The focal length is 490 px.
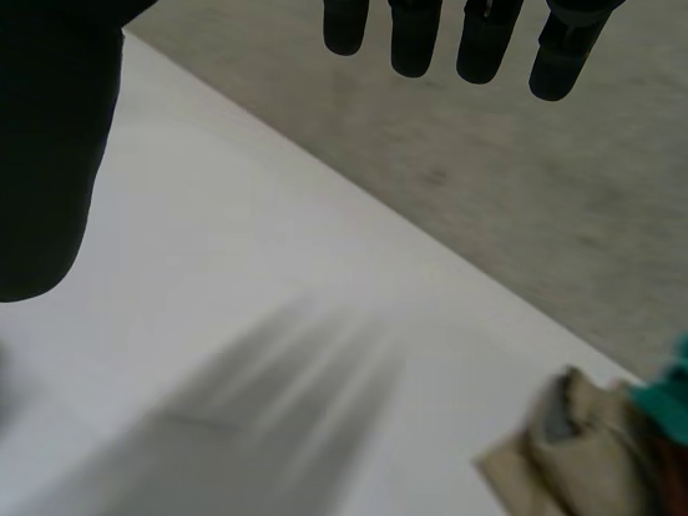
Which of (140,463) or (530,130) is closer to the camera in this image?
(140,463)

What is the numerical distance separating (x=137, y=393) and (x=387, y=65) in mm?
556

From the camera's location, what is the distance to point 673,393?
324 millimetres

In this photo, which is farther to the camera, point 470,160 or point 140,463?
point 470,160

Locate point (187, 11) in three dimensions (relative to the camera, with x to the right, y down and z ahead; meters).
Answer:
(-0.241, -0.381, 0.737)

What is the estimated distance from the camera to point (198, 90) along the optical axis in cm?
70.3

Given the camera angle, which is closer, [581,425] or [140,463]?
[140,463]

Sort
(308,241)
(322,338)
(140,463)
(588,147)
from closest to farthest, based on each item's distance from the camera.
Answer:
(140,463)
(322,338)
(308,241)
(588,147)

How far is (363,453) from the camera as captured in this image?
26.9 cm

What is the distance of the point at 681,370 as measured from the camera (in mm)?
325

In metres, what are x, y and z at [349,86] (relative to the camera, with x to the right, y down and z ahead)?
(0.008, -0.238, 0.679)

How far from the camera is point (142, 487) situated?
0.628 feet

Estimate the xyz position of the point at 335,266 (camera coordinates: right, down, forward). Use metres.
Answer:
(-0.008, 0.007, 0.442)

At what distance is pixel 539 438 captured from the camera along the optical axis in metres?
0.303

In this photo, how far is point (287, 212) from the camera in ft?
1.601

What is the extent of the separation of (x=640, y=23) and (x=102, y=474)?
2.133 feet

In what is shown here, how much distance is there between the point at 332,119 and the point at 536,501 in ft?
1.802

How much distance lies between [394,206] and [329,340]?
15.24 inches

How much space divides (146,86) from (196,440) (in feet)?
1.703

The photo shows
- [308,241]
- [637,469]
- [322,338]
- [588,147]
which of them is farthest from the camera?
[588,147]

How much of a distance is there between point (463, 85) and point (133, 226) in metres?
0.461

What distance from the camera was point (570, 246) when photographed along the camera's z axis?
0.629 meters

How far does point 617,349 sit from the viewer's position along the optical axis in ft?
2.097
